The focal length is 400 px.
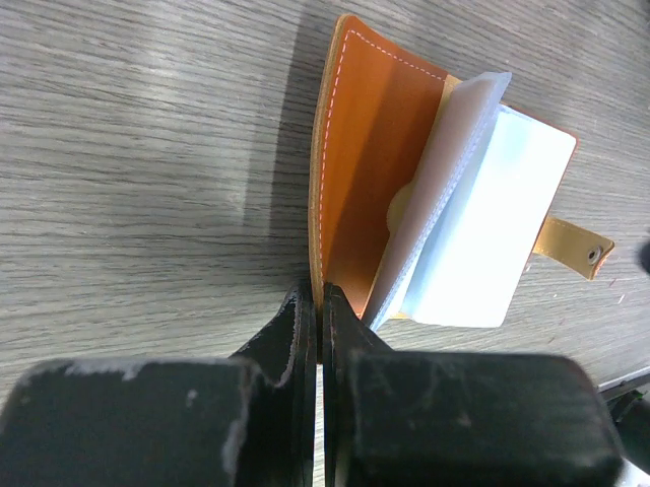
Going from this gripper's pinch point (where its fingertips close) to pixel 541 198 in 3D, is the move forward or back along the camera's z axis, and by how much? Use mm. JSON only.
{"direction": "forward", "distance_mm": 27}

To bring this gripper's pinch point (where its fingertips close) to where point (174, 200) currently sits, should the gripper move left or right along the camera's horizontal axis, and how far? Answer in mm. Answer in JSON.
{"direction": "left", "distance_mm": 42}

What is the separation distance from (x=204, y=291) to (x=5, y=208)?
0.059 metres

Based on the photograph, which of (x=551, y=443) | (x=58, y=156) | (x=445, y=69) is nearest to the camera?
(x=551, y=443)

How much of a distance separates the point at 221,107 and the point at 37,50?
4.4 cm

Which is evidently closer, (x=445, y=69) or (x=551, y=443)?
(x=551, y=443)

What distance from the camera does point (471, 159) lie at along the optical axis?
6.17 inches

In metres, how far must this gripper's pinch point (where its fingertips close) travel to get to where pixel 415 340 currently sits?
0.080

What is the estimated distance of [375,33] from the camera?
12.3 centimetres

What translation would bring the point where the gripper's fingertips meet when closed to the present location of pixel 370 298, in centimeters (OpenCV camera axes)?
(2.0, 0.2, 0.0)

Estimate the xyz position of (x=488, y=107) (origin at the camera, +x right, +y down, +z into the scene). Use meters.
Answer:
(0.050, -0.042, 0.121)

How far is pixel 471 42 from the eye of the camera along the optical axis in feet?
0.502

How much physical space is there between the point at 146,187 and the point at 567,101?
198 millimetres

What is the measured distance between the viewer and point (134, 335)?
0.418ft

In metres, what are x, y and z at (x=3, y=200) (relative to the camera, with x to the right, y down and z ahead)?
(-0.080, -0.011, 0.098)

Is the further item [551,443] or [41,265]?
[41,265]

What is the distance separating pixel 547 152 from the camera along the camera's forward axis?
169 millimetres

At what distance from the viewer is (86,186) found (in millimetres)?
106

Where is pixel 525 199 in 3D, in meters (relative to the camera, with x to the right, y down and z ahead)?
(0.087, -0.020, 0.173)

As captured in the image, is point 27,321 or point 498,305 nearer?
point 27,321

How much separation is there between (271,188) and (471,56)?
96mm

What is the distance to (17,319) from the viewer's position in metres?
0.109

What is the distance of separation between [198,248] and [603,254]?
0.177m

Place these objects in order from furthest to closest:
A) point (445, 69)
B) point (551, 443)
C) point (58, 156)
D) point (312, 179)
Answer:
point (445, 69), point (312, 179), point (58, 156), point (551, 443)

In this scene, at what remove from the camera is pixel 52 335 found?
4.51 inches

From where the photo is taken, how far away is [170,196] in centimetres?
11.8

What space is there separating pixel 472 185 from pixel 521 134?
0.029m
